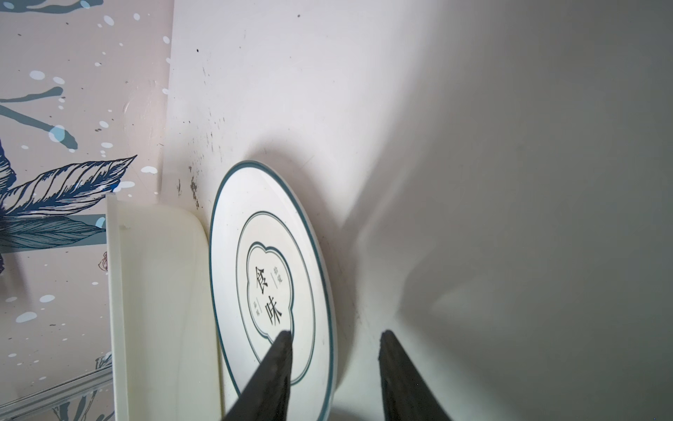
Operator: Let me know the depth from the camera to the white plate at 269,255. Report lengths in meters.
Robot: 0.172 m
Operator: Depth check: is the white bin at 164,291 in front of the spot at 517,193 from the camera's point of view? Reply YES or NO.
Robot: NO
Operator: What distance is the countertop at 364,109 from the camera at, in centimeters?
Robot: 11.2 cm
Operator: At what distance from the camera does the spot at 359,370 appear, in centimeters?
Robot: 12.3 cm
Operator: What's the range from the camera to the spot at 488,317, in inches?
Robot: 3.1 in
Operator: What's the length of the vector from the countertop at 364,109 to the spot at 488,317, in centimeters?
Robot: 9.3 cm
